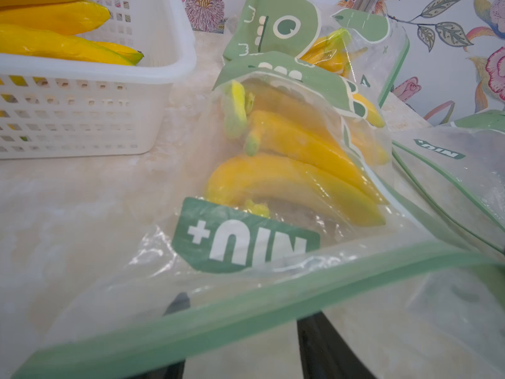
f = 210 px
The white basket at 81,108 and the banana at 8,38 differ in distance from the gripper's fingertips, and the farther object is the banana.
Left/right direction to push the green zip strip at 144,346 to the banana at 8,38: left.
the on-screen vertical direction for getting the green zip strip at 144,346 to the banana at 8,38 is up
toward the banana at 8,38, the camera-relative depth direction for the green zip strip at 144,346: farther
